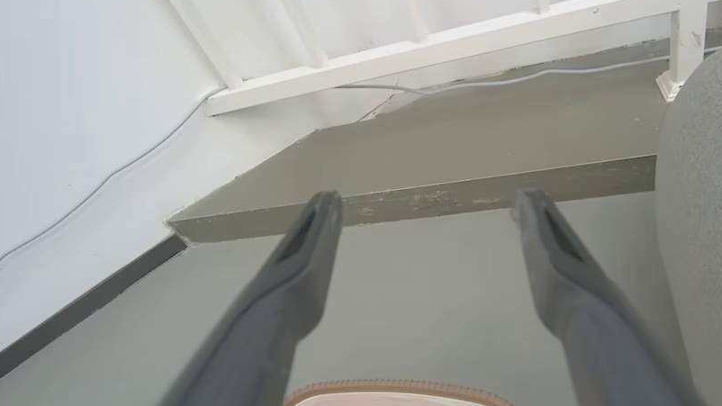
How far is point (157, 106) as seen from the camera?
2.851 ft

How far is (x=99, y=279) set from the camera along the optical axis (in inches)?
38.79

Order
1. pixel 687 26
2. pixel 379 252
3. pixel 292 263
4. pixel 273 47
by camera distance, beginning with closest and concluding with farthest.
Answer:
1. pixel 292 263
2. pixel 687 26
3. pixel 379 252
4. pixel 273 47

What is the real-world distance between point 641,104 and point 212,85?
0.79 m

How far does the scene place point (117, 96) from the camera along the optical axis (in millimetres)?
833

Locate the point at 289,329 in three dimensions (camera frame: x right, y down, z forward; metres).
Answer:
(-0.012, 0.022, 0.082)

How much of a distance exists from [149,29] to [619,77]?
842mm

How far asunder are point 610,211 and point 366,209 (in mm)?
405

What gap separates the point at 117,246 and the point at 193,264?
6.06 inches

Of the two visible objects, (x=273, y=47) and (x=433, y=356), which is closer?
(x=433, y=356)

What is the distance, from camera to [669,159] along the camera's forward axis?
363mm

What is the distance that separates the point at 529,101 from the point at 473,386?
509mm

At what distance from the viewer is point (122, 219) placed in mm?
946

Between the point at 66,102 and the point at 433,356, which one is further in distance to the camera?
the point at 66,102

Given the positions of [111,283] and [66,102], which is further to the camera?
[111,283]

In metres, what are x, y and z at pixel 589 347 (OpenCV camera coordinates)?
(0.037, 0.024, 0.069)

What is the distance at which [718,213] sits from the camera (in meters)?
0.27

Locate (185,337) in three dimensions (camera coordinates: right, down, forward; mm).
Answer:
(-305, 234, 831)

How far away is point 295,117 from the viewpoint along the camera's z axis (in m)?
1.00

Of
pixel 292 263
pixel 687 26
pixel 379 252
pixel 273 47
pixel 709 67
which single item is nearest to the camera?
pixel 292 263

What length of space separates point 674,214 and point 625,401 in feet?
1.23

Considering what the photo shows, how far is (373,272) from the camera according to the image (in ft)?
2.45

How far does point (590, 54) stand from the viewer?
0.83 meters
